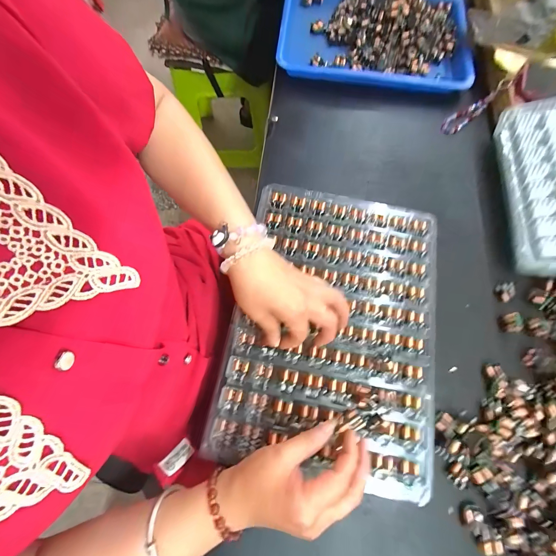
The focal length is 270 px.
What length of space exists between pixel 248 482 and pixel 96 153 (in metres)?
0.273

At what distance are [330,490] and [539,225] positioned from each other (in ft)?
1.311

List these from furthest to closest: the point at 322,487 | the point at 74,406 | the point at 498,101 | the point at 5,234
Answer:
the point at 498,101, the point at 322,487, the point at 74,406, the point at 5,234

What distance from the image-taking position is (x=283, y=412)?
294mm

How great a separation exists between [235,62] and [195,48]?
0.416 ft

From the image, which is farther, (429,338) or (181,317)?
(429,338)

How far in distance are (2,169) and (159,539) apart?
0.937 ft

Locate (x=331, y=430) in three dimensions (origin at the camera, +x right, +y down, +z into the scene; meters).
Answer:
(0.049, 0.141, 0.251)

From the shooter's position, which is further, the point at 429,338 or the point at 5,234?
the point at 429,338

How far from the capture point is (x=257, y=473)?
232 millimetres

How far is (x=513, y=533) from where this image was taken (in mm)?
277

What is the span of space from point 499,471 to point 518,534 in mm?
54

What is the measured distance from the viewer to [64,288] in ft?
0.531

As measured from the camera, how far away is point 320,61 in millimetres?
475

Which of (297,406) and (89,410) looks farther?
(297,406)

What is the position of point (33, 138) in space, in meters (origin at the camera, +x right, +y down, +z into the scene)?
(-0.129, -0.073, 0.144)

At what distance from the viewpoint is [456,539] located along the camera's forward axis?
0.286 metres

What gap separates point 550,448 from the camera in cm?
29.8

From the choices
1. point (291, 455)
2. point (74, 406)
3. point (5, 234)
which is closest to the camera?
point (5, 234)

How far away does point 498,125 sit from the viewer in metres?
0.417

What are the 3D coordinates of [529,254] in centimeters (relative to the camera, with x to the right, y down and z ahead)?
(31.7, -3.0, 34.5)

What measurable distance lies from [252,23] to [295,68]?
37.8 centimetres

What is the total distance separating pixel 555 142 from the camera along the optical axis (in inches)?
14.51
